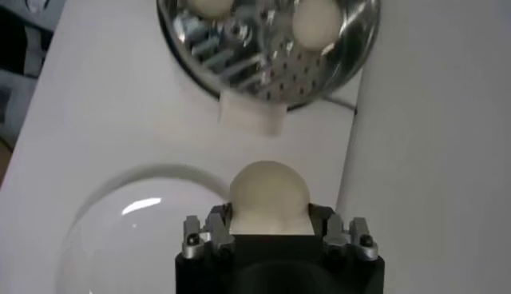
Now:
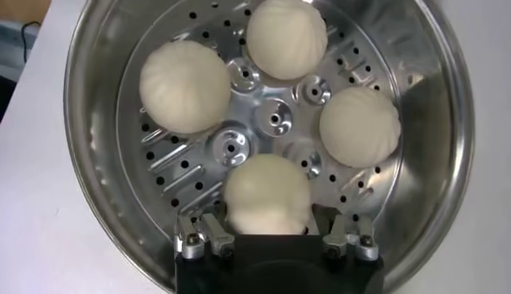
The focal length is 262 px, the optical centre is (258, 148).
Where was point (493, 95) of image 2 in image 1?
[429, 19]
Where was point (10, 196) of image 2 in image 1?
[67, 67]
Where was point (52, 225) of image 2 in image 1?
[99, 91]
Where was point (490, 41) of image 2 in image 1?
out of view
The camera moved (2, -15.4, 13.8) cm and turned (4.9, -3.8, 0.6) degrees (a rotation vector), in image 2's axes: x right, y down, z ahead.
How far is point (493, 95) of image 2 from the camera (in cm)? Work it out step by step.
Same point in image 1: (429, 19)
Lens distortion: small
Without the rotation = (429, 19) rotated by (-4.9, 3.8, -0.6) degrees = (446, 39)
Shift in y = 39 - 95 = -56 px
Pixels from centre = 39 - 148 = -109 px
Depth = (focal length · move down - pixels from centre · move ahead) / shift = (262 · (-15.4) - (-109) · 13.8) / (-56) = (-4034.8 - (-1504.2)) / (-56) = -2530.6 / (-56) = 45.2 cm
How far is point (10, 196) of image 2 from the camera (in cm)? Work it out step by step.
Same point in image 1: (67, 67)
Lens distortion: small
Without the rotation = (67, 67) rotated by (-4.9, 3.8, -0.6) degrees = (95, 96)
Shift in y = 96 - 196 = -100 px
Pixels from centre = 96 - 148 = -52 px
Depth = (focal length · move down - pixels from centre · move ahead) / shift = (262 · (-15.4) - (-52) · 13.8) / (-100) = (-4034.8 - (-717.6)) / (-100) = -3317.2 / (-100) = 33.2 cm
